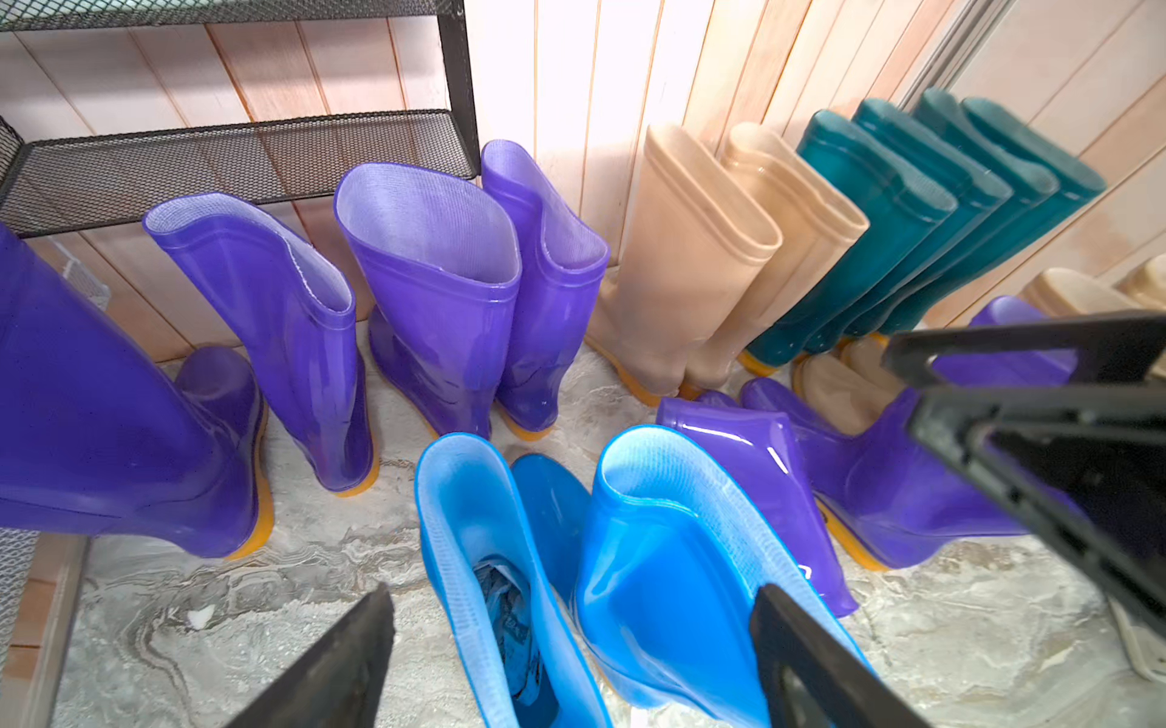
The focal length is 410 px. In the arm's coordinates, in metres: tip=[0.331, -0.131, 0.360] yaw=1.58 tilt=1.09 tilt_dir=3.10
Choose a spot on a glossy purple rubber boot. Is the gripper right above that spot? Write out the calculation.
Glossy purple rubber boot: pixel (273, 286)
Going straight down, the gripper lands at: (543, 663)
Offset right in the image: about -0.209 m
Offset up in the image: about 0.209 m
Image right, in the arm's axes = (cos(yaw), sin(yaw)) = (cos(1.58), sin(1.58)) = (-0.009, 1.000)
Image up, in the arm's axes = (-sin(yaw), cos(yaw)) = (-1.000, -0.009)
Move = offset right * image right + offset up * image up = -0.209 * (-0.009, 1.000) + 0.209 * (-1.000, -0.009) = (-0.207, -0.211) m
Target = tip + move = (0.331, -0.131) + (-0.207, -0.211) = (0.124, -0.342) m
Distance to move = sqrt((-0.207)^2 + (-0.211)^2) = 0.296 m
Lined up (within 0.02 m)? 0.296 >= 0.02, so no
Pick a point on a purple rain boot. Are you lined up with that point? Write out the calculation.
Purple rain boot: pixel (127, 451)
Going straight down, the gripper lands at: (543, 663)
Offset right in the image: about -0.288 m
Offset up in the image: about 0.107 m
Image right, in the arm's axes = (cos(yaw), sin(yaw)) = (cos(1.58), sin(1.58)) = (-0.009, 1.000)
Image up, in the arm's axes = (-sin(yaw), cos(yaw)) = (-1.000, -0.009)
Move = offset right * image right + offset up * image up = -0.288 * (-0.009, 1.000) + 0.107 * (-1.000, -0.009) = (-0.104, -0.289) m
Target = tip + move = (0.331, -0.131) + (-0.104, -0.289) = (0.227, -0.420) m
Distance to move = sqrt((-0.104)^2 + (-0.289)^2) = 0.307 m
Lined up (within 0.02 m)? 0.307 >= 0.02, so no
